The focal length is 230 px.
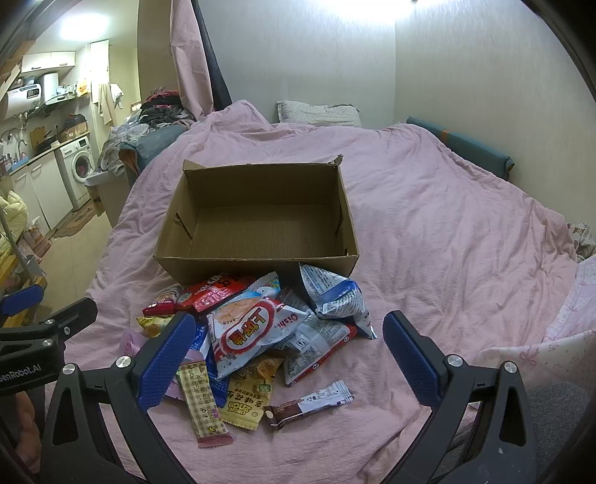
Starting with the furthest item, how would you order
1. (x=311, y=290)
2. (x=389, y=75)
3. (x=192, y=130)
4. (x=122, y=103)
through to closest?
(x=122, y=103)
(x=389, y=75)
(x=192, y=130)
(x=311, y=290)

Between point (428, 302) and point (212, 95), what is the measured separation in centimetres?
134.3

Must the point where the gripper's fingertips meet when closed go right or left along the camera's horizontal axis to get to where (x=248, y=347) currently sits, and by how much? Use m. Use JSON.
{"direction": "left", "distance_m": 0.041}

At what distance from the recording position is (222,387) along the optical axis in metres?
0.21

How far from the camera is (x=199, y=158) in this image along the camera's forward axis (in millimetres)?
720

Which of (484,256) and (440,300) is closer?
(440,300)

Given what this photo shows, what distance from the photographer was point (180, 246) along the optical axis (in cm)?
36.4

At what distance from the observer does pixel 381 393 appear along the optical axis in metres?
0.20

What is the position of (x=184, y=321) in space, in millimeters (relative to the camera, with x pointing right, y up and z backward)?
(-50, -35, -98)

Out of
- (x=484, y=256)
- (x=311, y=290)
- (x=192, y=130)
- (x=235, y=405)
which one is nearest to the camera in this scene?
(x=235, y=405)

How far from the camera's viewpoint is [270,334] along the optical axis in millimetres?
223

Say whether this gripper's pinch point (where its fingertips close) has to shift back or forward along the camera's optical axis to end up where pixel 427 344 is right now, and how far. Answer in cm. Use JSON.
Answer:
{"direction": "back", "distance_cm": 5.5}

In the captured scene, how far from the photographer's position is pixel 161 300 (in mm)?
259

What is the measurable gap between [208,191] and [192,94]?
2.993 feet

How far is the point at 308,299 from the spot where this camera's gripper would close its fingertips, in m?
0.16

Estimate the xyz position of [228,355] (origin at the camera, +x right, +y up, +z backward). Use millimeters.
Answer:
(-60, -109, -209)

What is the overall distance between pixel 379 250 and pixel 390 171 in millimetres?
449

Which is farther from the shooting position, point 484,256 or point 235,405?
point 484,256

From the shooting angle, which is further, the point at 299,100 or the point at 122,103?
the point at 122,103

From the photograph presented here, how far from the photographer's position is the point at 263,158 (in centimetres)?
89.1

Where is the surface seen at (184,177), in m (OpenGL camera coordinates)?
(-0.188, 0.129, -0.373)

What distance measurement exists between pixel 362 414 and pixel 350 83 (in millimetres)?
1969

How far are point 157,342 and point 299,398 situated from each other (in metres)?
0.18

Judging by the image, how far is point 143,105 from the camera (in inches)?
33.36

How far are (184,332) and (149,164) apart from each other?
0.65 meters

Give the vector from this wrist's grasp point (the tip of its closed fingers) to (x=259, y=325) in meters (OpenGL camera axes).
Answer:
(-0.030, -0.041, -0.091)

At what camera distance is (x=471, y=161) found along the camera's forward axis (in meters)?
0.81
